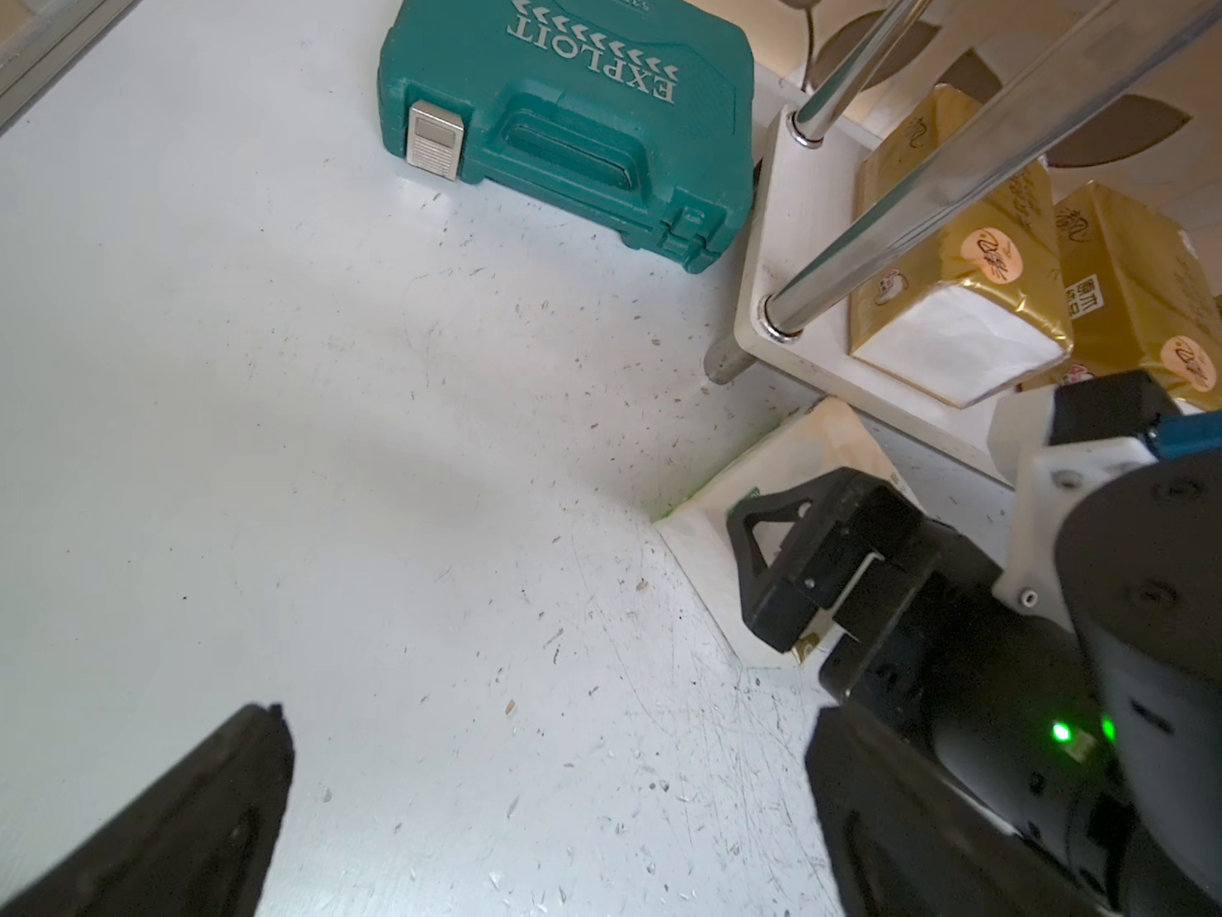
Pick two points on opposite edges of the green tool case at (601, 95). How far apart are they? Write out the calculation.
True size ≈ 23.5 cm
Opposite edges: (398, 16), (750, 153)
Apparent size = √((750 − 398)² + (153 − 16)²) = 378 px
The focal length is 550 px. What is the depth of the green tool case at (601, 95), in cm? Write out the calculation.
Depth = focal length × true size ÷ apparent size = 550 × 23.5 ÷ 378 = 34.2 cm
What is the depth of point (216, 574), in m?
0.251
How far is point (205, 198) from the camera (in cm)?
30.8
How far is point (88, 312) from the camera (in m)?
0.271
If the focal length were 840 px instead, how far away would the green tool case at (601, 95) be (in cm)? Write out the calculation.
Depth = focal length × true size ÷ apparent size = 840 × 23.5 ÷ 378 = 52.2 cm
